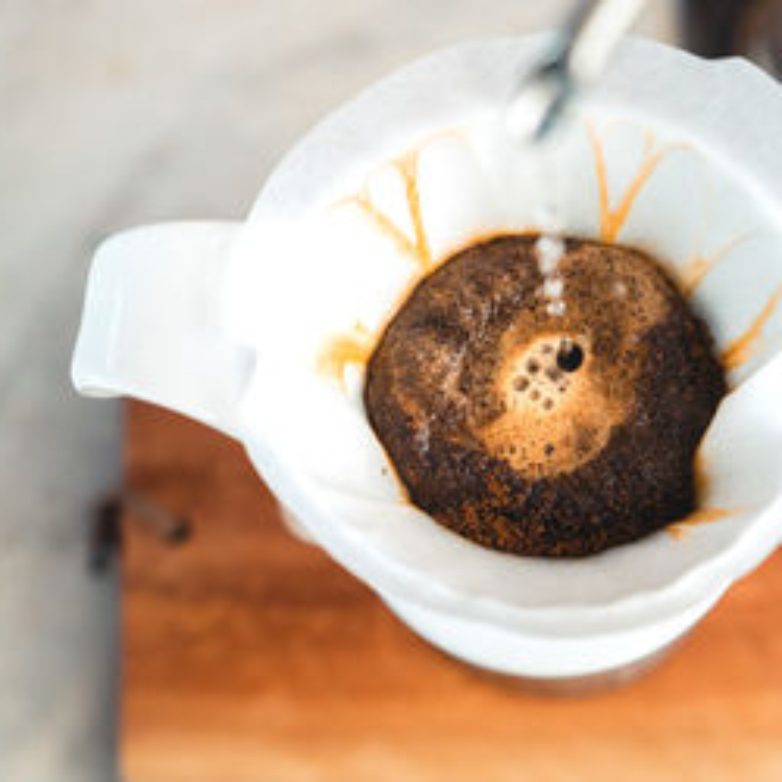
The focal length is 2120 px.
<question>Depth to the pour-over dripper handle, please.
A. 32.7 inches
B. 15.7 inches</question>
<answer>B. 15.7 inches</answer>
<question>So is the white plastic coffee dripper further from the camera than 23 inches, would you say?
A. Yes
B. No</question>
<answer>B. No</answer>
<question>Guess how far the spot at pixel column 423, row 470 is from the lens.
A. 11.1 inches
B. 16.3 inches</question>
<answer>B. 16.3 inches</answer>
